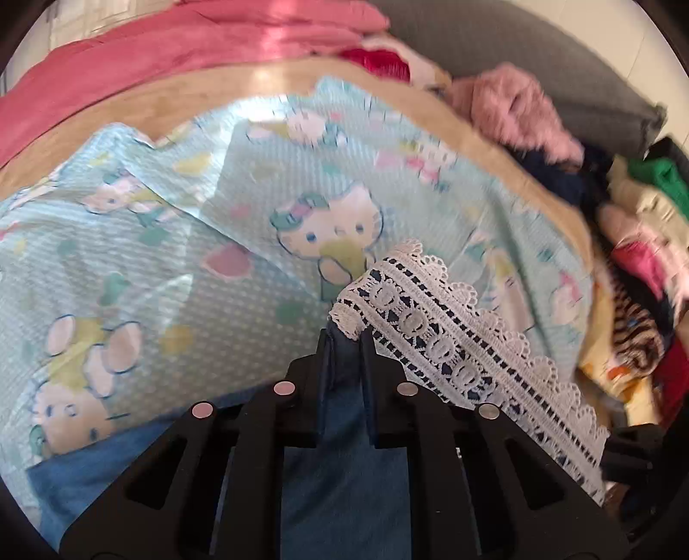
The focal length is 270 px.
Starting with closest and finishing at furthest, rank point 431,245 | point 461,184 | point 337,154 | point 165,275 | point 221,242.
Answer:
point 165,275
point 221,242
point 431,245
point 337,154
point 461,184

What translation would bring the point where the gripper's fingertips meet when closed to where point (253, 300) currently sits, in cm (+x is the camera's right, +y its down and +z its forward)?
(-5.3, -2.0, 2.0)

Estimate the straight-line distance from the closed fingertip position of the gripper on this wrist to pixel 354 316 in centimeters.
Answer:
1.6

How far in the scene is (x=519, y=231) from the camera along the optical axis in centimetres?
26.8

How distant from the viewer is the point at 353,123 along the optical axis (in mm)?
315

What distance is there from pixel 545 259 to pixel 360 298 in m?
0.268

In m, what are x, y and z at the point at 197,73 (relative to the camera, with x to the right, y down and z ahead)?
(-0.318, -0.434, 0.381)

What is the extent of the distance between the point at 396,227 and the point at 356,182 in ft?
0.191

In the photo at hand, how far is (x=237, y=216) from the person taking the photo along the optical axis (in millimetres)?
184

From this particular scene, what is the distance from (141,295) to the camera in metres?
0.129

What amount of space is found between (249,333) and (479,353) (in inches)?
4.89

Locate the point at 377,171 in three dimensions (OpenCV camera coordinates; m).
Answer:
(0.033, -0.106, 0.255)

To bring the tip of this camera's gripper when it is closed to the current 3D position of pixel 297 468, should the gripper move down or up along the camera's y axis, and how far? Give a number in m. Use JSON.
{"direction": "down", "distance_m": 0.055}

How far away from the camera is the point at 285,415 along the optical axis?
68 mm

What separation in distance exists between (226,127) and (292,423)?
29.2cm

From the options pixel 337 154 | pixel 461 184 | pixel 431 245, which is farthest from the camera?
pixel 461 184

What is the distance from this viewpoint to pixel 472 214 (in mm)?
268

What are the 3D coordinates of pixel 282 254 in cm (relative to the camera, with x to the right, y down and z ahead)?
(-4.1, -1.4, 17.3)

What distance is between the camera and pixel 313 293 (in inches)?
6.35

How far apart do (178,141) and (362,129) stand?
22.6cm

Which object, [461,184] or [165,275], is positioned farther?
[461,184]

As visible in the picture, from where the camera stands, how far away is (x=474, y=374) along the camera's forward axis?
0.116 m

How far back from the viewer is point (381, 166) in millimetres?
264

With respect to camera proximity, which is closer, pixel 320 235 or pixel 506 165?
pixel 320 235

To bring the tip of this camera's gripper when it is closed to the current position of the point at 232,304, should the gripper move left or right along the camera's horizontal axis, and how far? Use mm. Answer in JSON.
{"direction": "left", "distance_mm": 65}

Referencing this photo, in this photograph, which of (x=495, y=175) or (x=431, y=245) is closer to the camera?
(x=431, y=245)

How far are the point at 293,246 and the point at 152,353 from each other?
11.4 centimetres
